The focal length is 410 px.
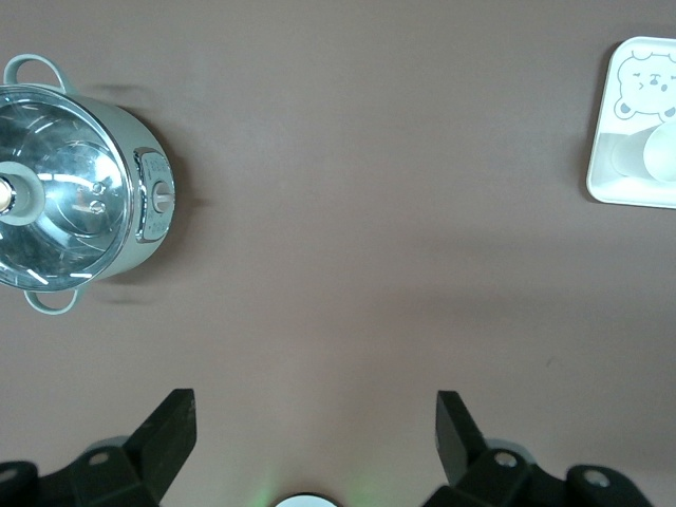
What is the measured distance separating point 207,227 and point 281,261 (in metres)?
0.122

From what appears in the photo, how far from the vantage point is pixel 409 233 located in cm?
61.0

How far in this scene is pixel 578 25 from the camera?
552mm

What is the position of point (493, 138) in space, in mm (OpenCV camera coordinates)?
(217, -170, 582)

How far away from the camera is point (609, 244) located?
23.84 inches

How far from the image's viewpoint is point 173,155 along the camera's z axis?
0.597 metres

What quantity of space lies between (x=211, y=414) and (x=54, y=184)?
41.6 cm

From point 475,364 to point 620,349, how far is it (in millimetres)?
226

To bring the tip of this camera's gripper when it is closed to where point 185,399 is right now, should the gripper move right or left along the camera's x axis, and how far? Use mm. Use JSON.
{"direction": "left", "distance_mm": 44}

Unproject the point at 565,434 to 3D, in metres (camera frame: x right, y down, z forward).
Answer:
(0.366, 0.288, 0.662)

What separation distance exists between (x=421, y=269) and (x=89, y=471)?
1.811 ft

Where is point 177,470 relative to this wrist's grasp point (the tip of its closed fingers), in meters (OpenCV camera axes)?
(-0.043, 0.008, -0.030)

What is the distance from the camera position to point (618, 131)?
57.2 cm

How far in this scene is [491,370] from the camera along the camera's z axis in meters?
0.645

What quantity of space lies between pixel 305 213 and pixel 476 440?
1.688 ft

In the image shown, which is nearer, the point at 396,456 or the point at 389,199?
the point at 389,199

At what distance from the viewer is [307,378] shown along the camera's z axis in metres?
0.656

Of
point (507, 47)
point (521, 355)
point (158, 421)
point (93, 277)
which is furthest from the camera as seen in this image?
point (521, 355)

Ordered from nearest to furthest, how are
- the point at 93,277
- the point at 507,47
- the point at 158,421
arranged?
1. the point at 158,421
2. the point at 93,277
3. the point at 507,47

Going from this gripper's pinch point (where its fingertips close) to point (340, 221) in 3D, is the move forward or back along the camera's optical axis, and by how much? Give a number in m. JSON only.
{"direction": "forward", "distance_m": 0.444}

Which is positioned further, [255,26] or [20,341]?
[20,341]

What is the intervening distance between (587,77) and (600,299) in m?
0.324

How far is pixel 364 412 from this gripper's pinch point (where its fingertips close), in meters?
0.537

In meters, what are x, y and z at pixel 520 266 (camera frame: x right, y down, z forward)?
(0.269, 0.013, 0.615)

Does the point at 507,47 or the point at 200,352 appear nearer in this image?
the point at 507,47

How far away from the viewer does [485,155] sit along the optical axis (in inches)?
23.08

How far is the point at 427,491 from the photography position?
68.8cm
